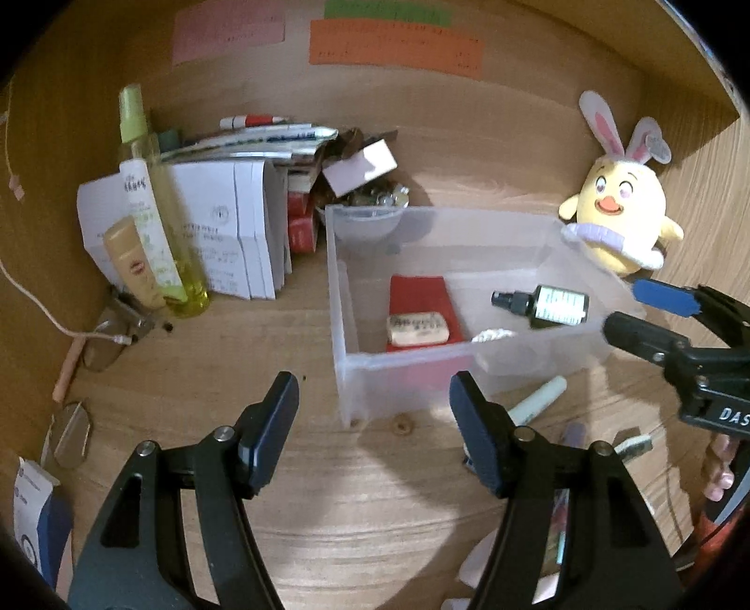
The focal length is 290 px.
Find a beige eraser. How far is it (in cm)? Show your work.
Location: (417, 329)
Endpoints: (388, 331), (448, 327)
Size in the image = √((448 - 388)² + (331 - 327)²) = 60 px
True size ≈ 4.1 cm
Distance = focal length × true size / size in the image = 290 × 4.1 / 60 = 19.8 cm
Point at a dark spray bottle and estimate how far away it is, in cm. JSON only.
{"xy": [544, 305], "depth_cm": 21.6}
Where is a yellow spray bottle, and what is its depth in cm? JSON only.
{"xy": [159, 221], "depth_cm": 17.3}
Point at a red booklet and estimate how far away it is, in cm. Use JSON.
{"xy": [417, 293], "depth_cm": 26.1}
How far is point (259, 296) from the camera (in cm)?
25.9
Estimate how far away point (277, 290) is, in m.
0.268
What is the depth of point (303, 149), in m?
0.201
